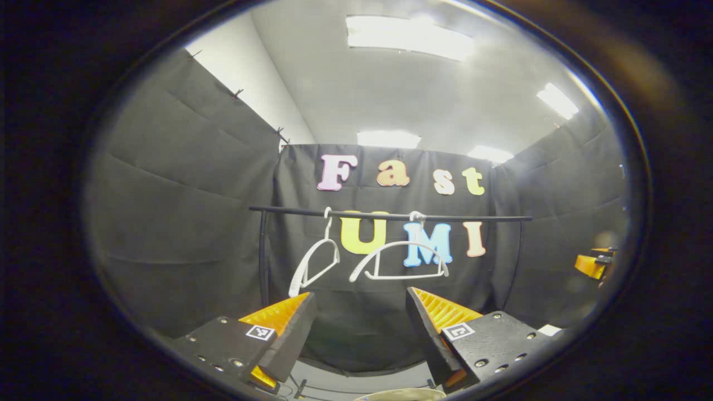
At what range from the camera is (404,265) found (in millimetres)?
1035

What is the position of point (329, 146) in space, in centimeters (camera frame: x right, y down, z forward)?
(-23.5, -53.7, 141.3)

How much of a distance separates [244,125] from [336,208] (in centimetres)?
94.5

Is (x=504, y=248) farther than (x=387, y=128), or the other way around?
(x=387, y=128)

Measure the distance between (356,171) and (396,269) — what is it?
0.85 metres

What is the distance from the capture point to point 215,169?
0.71 metres

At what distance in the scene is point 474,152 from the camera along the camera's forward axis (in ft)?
10.07

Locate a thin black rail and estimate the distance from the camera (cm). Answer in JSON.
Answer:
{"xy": [391, 216], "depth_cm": 48.8}

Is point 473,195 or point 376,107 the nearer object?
point 473,195

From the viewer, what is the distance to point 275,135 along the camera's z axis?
1305 millimetres

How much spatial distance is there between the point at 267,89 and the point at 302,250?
179.0 centimetres

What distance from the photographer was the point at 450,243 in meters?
1.10

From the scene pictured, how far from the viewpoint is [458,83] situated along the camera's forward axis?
1513 mm

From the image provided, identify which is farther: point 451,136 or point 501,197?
point 451,136

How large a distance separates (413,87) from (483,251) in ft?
7.50

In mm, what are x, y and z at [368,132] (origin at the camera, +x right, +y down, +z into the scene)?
(206, -1495, 3094)

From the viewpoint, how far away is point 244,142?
0.94 m

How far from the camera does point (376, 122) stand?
9.043 feet
